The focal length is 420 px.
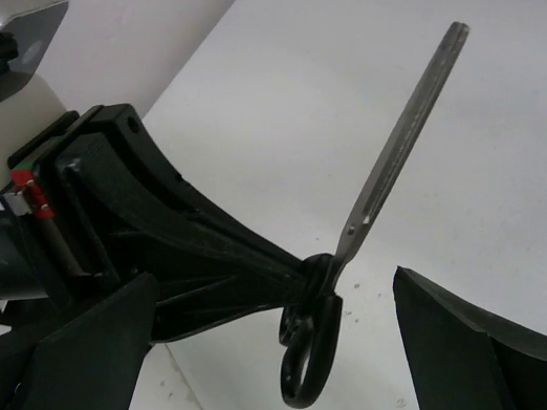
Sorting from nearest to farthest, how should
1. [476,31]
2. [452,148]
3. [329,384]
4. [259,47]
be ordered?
1. [329,384]
2. [452,148]
3. [476,31]
4. [259,47]

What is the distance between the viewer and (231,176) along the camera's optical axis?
21.71 inches

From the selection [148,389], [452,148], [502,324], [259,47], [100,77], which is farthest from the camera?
[100,77]

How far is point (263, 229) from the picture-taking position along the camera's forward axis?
48.2 cm

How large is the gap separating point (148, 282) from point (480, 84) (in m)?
0.38

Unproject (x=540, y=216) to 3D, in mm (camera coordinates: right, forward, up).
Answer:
(213, 320, -9)

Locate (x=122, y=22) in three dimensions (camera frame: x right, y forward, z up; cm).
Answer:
(-24.6, 69.5, 29.7)

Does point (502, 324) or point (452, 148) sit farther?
point (452, 148)

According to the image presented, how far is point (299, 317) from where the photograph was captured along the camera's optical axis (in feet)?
0.58

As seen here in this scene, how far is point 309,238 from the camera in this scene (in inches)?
17.28

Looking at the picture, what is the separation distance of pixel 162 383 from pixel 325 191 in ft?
0.94

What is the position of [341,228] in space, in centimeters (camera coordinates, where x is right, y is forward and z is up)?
(6.9, 42.2, -2.4)

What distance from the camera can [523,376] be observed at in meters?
0.06

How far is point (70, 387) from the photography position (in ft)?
0.30

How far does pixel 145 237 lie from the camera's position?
0.17m

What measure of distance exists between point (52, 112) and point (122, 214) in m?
0.06

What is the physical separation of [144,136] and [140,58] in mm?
616

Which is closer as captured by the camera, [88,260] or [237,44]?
[88,260]

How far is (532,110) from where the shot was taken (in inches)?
14.10

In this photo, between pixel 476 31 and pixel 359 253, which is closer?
pixel 359 253

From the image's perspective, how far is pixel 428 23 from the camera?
0.47 metres

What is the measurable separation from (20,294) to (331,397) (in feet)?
0.89

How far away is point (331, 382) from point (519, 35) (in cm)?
37.4
